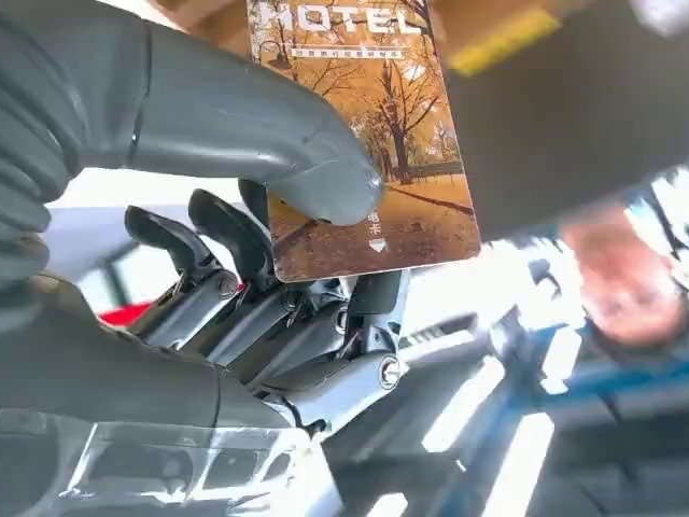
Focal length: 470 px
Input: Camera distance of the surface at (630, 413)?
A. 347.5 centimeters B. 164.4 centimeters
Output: A. 347.5 centimeters
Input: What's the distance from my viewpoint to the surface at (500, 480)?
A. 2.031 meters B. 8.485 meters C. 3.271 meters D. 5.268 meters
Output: C. 3.271 meters
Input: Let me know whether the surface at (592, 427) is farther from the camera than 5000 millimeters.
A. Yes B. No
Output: B. No
